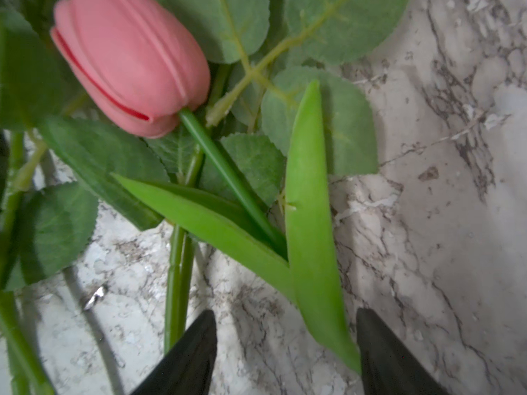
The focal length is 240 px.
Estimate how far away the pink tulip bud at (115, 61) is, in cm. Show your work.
True size ≈ 3.4 cm
Edges: (85, 88), (170, 13)
Size in the image = √((170 - 85)² + (88 - 13)²) = 113 px
Distance from the camera = focal length · true size / size in the image = 240 · 3.4 / 113 = 7.2 cm
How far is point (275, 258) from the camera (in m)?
0.09
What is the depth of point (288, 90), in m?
0.09
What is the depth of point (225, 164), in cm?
8.9
